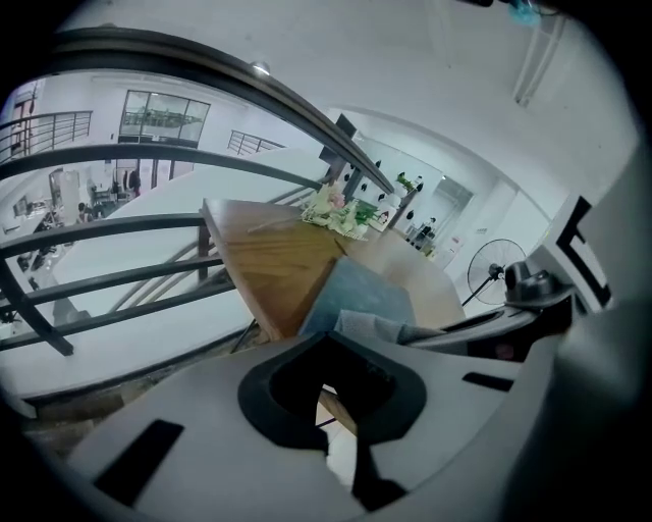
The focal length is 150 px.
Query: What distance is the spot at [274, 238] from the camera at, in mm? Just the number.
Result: 237
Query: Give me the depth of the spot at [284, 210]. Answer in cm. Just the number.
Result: 34.5
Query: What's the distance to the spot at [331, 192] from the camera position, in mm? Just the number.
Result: 385
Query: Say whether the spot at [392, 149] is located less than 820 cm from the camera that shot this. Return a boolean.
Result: True
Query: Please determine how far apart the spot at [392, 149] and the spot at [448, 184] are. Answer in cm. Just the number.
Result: 174.5
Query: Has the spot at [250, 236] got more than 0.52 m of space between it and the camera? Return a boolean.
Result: False
